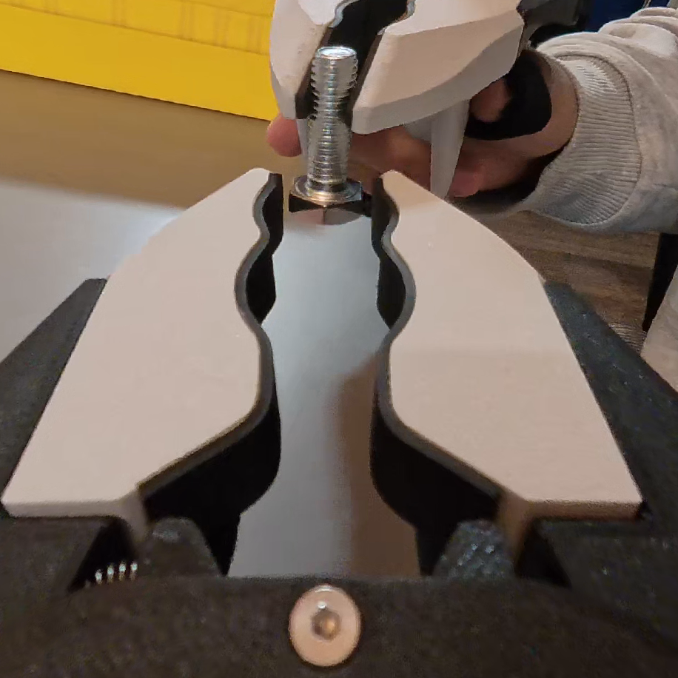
So how far away from us is the silver bolt @ (331,117) in this picture? Tell me briefly.
Relative to the camera, the silver bolt @ (331,117) sits at a depth of 11.9 cm.
What's the distance to the yellow bin @ (102,17) from the camera position? Tell me briefly.
Seen from the camera, the yellow bin @ (102,17) lies at a depth of 36.5 cm.
distance from camera to the hex nut @ (327,201)? Tell me briefly.
The depth of the hex nut @ (327,201) is 12.7 cm.
If you measured straight from the hex nut @ (327,201) to the yellow bin @ (102,17) with a ruler, what would you get? Tell me briefly.
From the hex nut @ (327,201) to the yellow bin @ (102,17) it is 34.1 cm.
